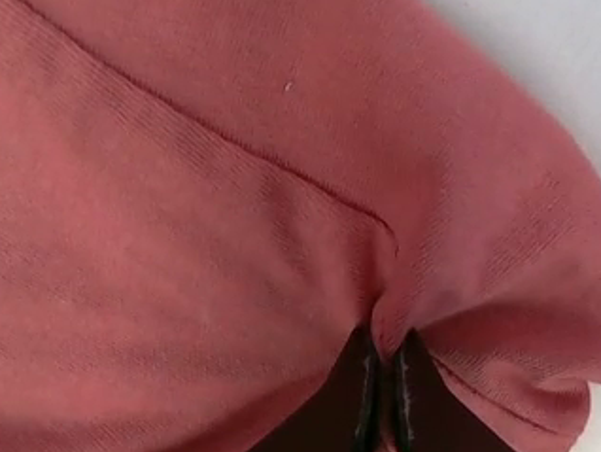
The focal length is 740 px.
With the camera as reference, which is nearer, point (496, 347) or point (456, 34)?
point (456, 34)

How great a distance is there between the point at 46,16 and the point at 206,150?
0.032 meters

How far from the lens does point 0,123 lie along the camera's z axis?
126mm

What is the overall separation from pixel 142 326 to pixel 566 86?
9.0 cm

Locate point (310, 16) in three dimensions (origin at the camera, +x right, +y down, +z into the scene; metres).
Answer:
(0.002, -0.034, 0.121)

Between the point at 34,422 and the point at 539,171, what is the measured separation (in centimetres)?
10.7

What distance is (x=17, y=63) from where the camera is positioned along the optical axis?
123mm

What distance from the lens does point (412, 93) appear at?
0.407 feet

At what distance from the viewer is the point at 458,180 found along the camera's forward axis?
12.8cm

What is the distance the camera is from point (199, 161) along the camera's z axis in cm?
13.0

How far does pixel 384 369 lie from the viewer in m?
0.137

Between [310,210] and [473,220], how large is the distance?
29mm

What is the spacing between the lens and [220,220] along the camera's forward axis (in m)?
0.134

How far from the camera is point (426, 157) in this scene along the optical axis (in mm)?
128

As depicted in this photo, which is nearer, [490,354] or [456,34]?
[456,34]

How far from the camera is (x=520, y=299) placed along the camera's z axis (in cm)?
14.0

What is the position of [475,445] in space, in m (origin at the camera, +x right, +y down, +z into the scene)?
(0.020, 0.026, 0.083)

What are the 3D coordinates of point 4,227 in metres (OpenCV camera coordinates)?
(-0.050, 0.000, 0.133)

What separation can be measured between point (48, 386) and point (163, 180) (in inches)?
1.87

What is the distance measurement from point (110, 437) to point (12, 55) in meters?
0.075
